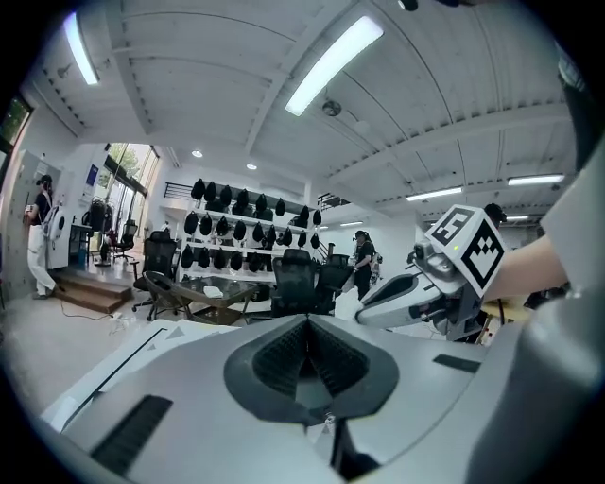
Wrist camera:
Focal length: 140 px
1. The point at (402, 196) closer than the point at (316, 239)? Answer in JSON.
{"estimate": false}
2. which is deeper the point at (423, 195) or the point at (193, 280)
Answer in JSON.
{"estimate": "point at (423, 195)"}
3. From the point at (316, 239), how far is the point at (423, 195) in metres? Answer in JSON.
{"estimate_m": 2.38}
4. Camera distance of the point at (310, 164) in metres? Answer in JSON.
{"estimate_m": 2.76}
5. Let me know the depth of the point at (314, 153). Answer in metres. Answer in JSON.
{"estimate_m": 2.38}
